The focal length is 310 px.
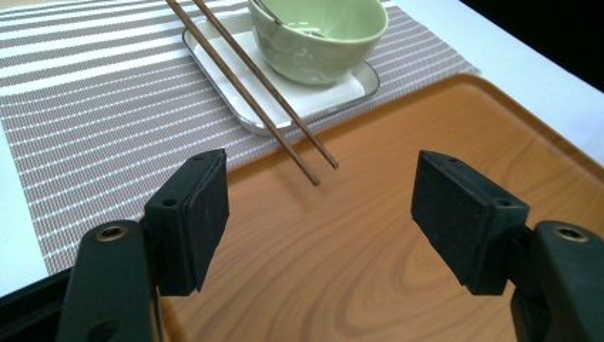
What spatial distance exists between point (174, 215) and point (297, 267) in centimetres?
12.9

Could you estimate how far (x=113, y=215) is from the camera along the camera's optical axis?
0.623 ft

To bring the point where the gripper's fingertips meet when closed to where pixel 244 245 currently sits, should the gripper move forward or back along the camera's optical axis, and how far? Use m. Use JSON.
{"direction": "forward", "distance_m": 0.077}

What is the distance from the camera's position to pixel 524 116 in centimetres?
32.3

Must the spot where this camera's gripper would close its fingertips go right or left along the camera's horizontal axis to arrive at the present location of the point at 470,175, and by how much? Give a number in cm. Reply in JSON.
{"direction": "right", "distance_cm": 3.8}

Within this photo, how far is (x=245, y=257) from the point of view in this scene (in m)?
0.185

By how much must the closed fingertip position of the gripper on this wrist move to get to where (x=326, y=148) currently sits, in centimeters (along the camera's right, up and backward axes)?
(1.0, 2.0, -13.6)

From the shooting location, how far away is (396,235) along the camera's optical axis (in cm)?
21.4

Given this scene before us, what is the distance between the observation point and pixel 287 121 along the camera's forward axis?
258 millimetres

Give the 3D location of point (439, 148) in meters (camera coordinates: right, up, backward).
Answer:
(0.122, 0.020, -0.275)

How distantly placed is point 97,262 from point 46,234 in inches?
6.16

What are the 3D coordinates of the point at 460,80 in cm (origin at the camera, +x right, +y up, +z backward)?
(17.6, 10.0, -34.0)

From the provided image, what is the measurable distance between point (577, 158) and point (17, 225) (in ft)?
1.478

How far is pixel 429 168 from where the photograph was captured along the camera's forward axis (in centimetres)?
9.7

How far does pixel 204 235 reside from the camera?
8.2cm

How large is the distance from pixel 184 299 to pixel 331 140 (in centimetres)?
15.5

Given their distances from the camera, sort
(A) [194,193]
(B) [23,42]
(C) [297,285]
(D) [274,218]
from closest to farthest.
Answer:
(A) [194,193]
(C) [297,285]
(D) [274,218]
(B) [23,42]

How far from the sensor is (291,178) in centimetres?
22.4

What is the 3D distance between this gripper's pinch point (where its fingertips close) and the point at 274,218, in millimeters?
100

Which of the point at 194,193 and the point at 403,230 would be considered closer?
the point at 194,193

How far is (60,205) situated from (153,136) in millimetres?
73

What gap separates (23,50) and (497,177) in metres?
0.412

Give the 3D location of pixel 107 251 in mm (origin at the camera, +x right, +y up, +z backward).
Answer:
(-41, -17, -64)

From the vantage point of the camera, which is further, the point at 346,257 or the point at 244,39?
the point at 244,39

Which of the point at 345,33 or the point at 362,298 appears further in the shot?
the point at 345,33

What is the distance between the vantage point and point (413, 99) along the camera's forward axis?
30.5 centimetres

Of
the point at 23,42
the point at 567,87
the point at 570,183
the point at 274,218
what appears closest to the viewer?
the point at 274,218
